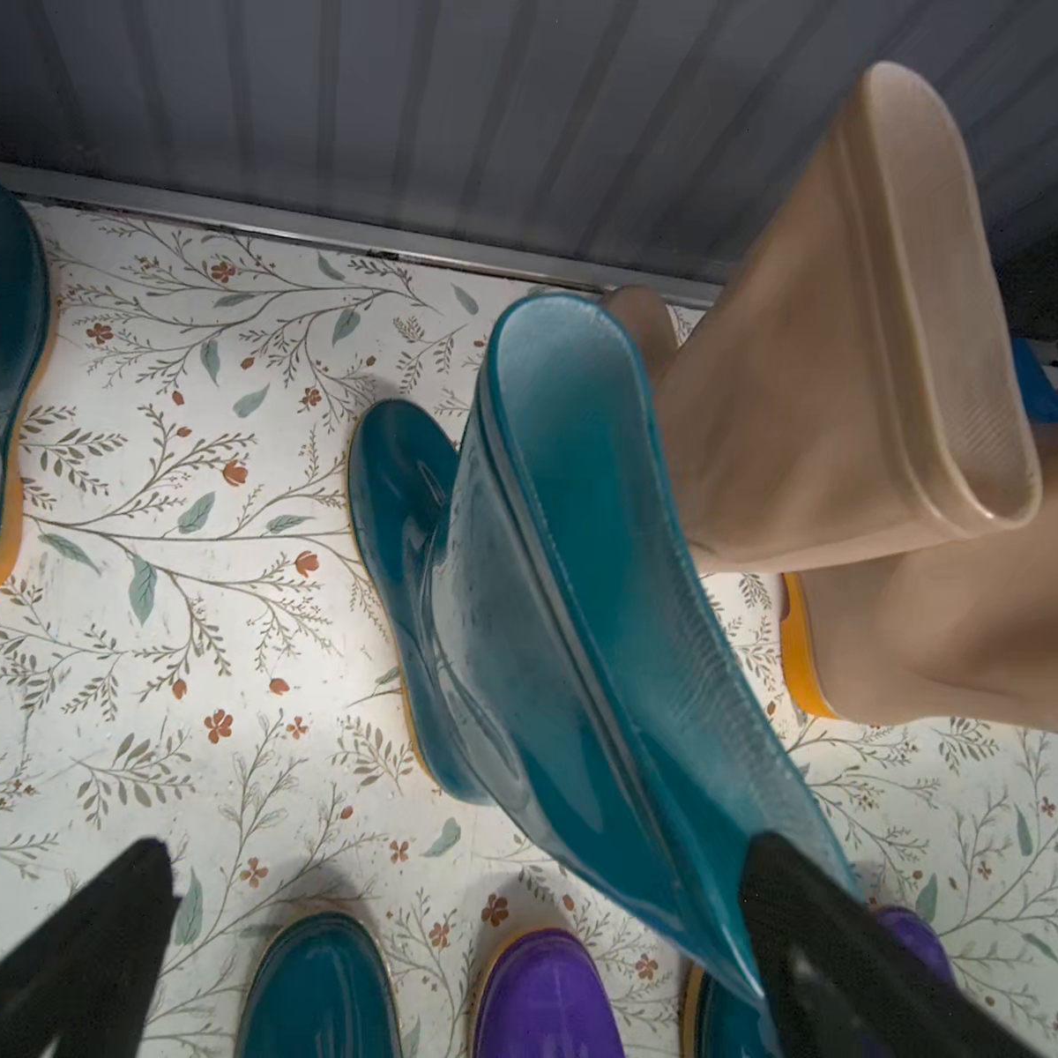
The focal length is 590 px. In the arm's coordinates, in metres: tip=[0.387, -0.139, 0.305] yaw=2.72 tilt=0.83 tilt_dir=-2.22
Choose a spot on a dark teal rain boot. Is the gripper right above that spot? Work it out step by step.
Dark teal rain boot: at (321, 1001)
Where the gripper would land: (340, 775)
Error right in the picture ≈ -0.007 m
Error up in the picture ≈ -0.095 m
Picture right, in the arm's axes = (cos(yaw), sin(yaw)) = (cos(2.72), sin(2.72)) = (-0.912, 0.409)
Picture up, in the arm's axes = (-sin(yaw), cos(yaw)) = (-0.409, -0.912)
Move = error right × picture right + error up × picture up = -0.007 × (-0.912, 0.409) + (-0.095) × (-0.409, -0.912) = (0.045, 0.084) m
Target = tip + move = (0.387, -0.139) + (0.045, 0.084) = (0.432, -0.055) m
Distance to move = √(0.045² + 0.084²) = 0.095 m
Lined up (within 0.02 m)? 0.095 ≥ 0.02, so no
